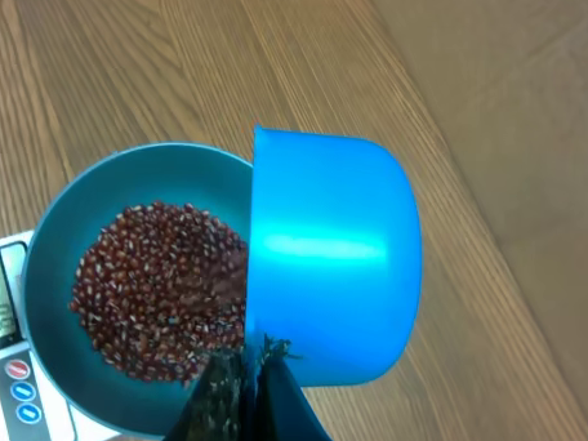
pixel (433, 22) z-depth: 444 mm.
camera depth of pixel (339, 338): 101 mm.
pixel (272, 297) range from camera: 95 mm.
pixel (54, 301)/pixel (307, 43) closer to camera: Pixel (54, 301).
pixel (579, 38) / pixel (54, 301) distance: 421 mm.
pixel (579, 38) camera range: 341 mm.
range to pixel (384, 115): 454 mm.
Euclidean distance pixel (384, 115) to pixel (339, 338): 390 mm.
